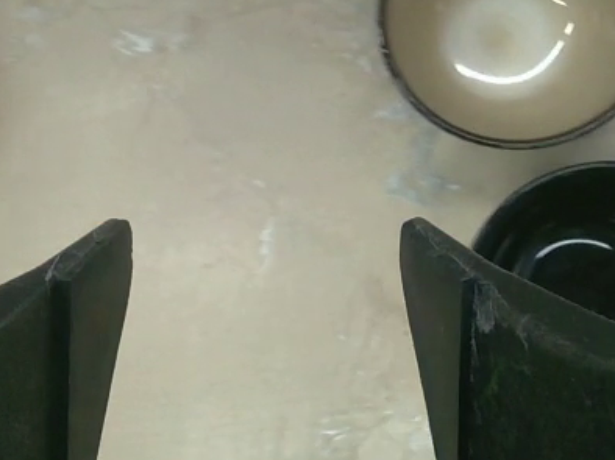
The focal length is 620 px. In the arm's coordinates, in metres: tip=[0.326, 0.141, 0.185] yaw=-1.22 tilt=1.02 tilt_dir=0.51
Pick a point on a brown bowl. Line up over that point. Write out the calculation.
Brown bowl: pixel (525, 14)
Spot straight below the gripper: (353, 231)
Error right in the picture: about 0.086 m
Error up in the picture: about 0.101 m
Picture right, in the arm's axes = (cos(yaw), sin(yaw)) = (cos(-1.22), sin(-1.22)) = (0.344, -0.939)
Picture up, in the arm's axes = (-sin(yaw), cos(yaw)) = (0.939, 0.344)
Move = error right * picture right + error up * picture up = 0.086 * (0.344, -0.939) + 0.101 * (0.939, 0.344) = (0.124, -0.046) m
Goal = tip + move = (0.326, 0.141) + (0.124, -0.046) = (0.450, 0.095) m
Length of the move = sqrt(0.124^2 + (-0.046)^2) = 0.132 m
Lined up already (within 0.02 m)? 0.132 >= 0.02, so no
